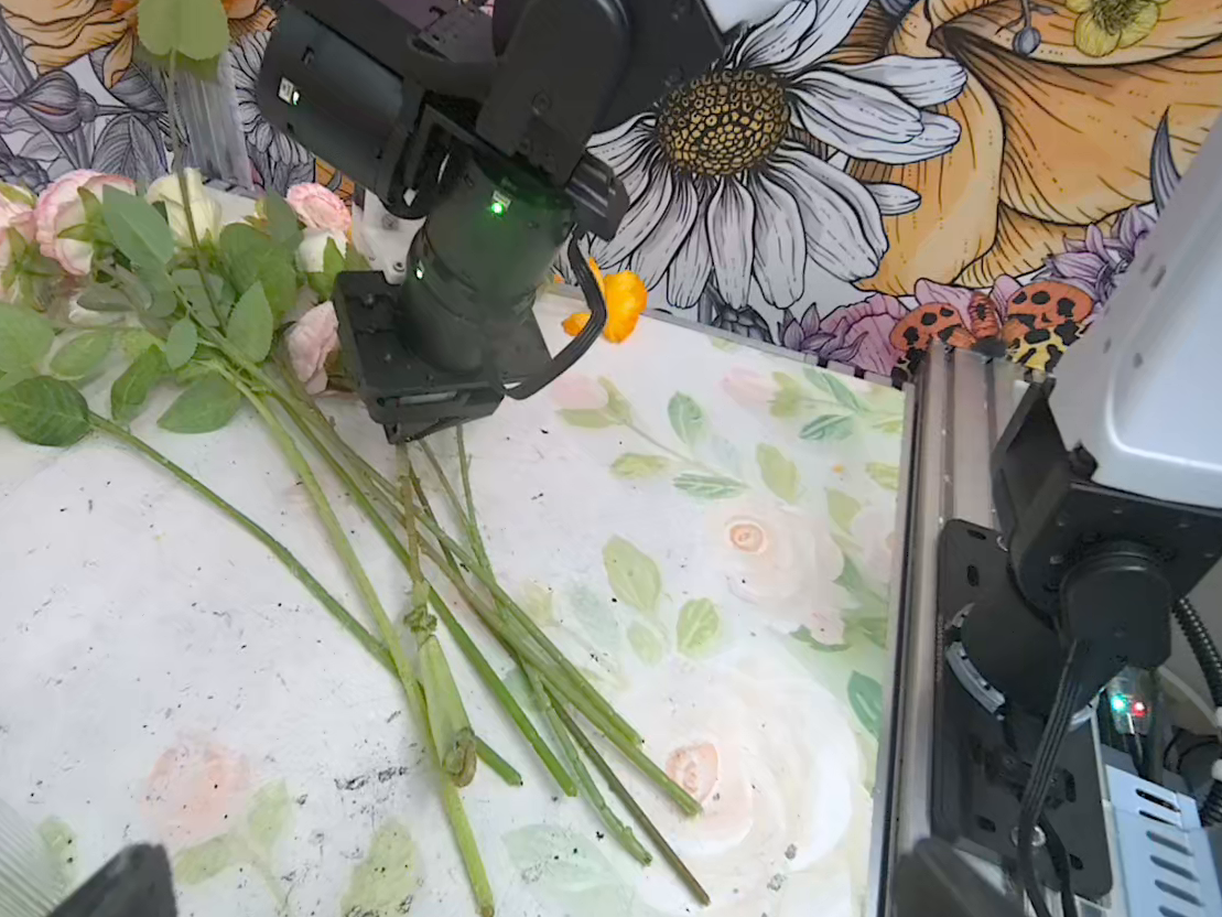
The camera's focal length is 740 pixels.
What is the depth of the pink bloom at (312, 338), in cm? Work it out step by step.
Real size ≈ 5.5 cm
Edge pixels: (312, 308), (312, 392)
Size in pixels = 392 - 308 = 84 px
Depth = focal length * real size / size in pixels = 740 * 5.5 / 84 = 48.5 cm
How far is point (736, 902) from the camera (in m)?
0.305
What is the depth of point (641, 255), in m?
0.681
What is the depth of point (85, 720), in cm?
34.3
